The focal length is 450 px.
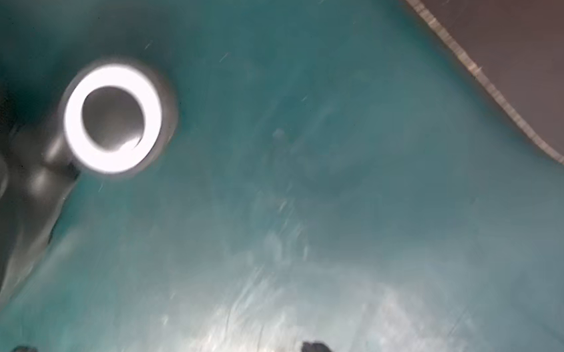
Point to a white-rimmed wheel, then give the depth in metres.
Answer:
[113,120], 0.208 metres

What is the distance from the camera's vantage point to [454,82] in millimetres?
268

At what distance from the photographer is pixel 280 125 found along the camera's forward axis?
0.863 feet

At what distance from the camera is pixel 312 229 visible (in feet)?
0.895

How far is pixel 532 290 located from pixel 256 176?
5.84 inches

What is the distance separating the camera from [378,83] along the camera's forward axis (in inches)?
10.40

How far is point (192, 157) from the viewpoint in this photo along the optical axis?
26.1 cm

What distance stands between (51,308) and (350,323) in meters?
0.179

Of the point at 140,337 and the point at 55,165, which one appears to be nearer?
the point at 55,165

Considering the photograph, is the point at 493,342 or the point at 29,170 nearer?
the point at 29,170

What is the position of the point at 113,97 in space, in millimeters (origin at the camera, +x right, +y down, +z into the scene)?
(-82, -36, 206)

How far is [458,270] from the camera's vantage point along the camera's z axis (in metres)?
0.282

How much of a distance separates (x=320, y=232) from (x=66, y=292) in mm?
158

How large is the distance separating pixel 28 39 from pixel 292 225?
0.190 metres

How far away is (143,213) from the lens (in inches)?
10.36

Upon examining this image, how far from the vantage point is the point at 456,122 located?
0.270m

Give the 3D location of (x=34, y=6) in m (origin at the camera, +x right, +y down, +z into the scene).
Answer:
(-0.149, -0.097, 0.239)
